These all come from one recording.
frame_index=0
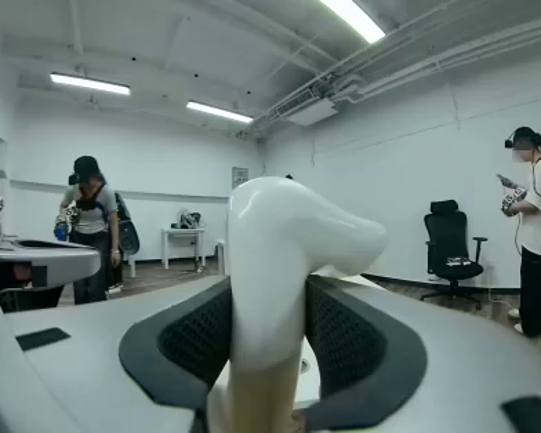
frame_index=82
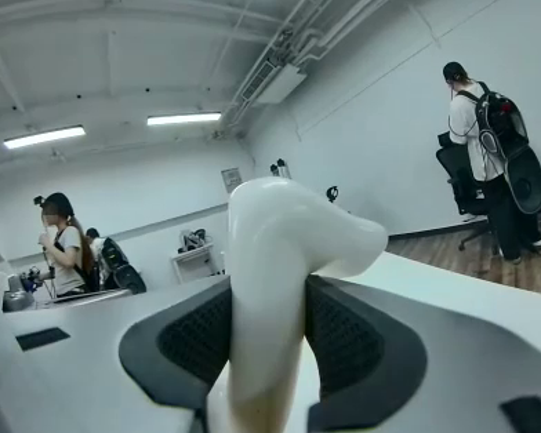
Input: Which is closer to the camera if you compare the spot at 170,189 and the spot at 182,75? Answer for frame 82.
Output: spot at 182,75
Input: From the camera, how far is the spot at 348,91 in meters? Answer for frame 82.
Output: 2.60
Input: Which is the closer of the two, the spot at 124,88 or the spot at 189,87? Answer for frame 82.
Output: spot at 124,88
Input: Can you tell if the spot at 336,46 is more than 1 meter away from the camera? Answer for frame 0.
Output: Yes
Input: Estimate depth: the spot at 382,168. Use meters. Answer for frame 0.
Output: 2.96
